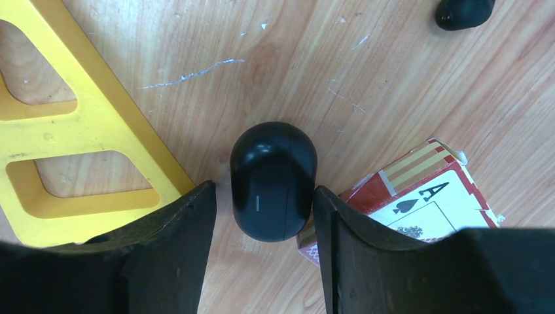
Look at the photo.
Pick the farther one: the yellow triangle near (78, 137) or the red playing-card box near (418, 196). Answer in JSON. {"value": "red playing-card box"}
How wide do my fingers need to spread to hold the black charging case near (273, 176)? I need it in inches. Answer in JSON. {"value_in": 1.5}
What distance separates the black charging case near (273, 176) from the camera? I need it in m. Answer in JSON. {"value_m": 0.120}
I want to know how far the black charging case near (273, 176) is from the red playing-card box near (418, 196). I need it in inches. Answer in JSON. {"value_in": 2.8}
